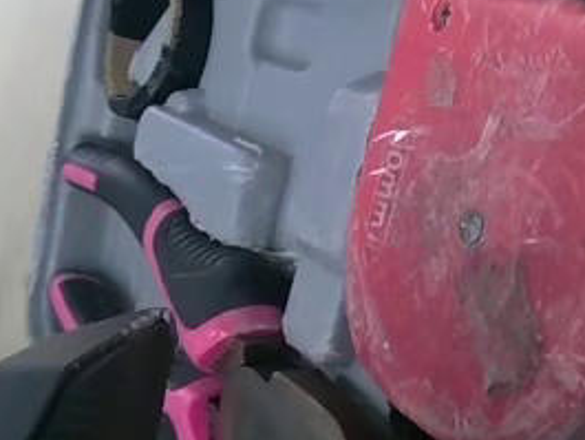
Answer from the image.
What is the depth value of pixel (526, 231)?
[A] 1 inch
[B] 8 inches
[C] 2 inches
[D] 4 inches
D

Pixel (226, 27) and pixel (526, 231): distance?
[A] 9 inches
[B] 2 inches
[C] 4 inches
C

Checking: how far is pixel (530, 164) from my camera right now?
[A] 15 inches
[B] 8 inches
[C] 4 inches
C

